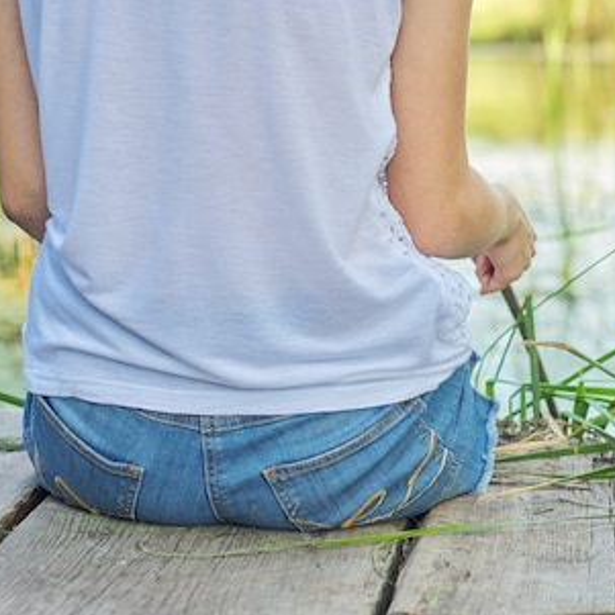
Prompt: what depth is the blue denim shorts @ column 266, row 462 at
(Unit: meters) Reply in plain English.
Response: Maybe 2.17 m.

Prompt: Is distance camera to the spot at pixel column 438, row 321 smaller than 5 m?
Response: yes

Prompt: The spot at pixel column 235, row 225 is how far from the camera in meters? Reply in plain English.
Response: Close to 2.12 m.

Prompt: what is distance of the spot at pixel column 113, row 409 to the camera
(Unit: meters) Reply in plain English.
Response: I'd say 2.18 m.

